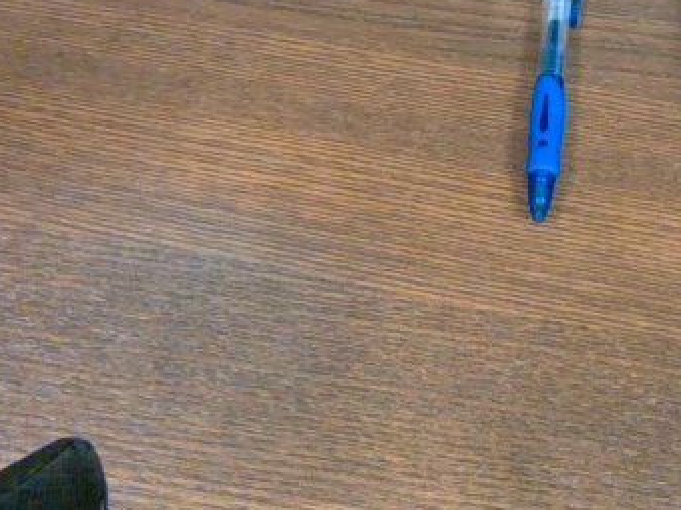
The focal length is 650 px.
<question>am i right that pixel <262, 308> is further from camera than pixel <589, 3></question>
<answer>no</answer>
<question>Give the 3D distance separating pixel <503, 288> and pixel <262, 308>. I need it in millimetres.</question>
<answer>Approximately 74mm.</answer>
<question>Could you estimate how far pixel <109, 157> is from the camera (millimetres)?</question>
<answer>It's about 232mm away.</answer>
